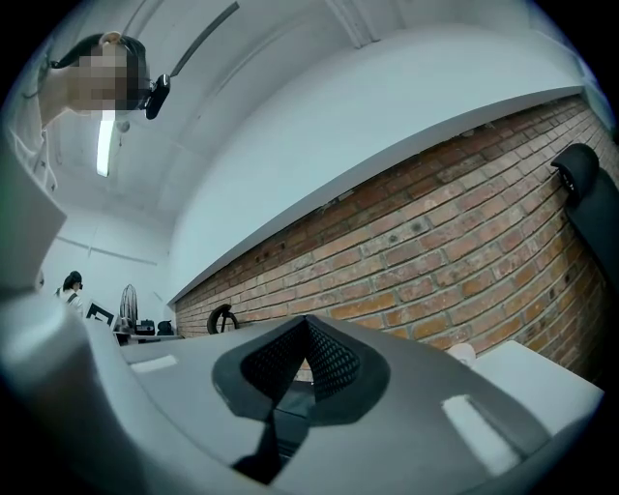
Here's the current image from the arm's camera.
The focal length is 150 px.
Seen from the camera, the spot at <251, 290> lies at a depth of 29.6 inches.
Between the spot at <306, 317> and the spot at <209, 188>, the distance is 56.3 inches.
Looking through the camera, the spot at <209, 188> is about 43.0 inches away.
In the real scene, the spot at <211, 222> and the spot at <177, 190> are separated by 54.0 inches, point to point.
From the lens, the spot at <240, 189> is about 30.1 inches away.
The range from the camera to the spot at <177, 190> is 59.3 inches.
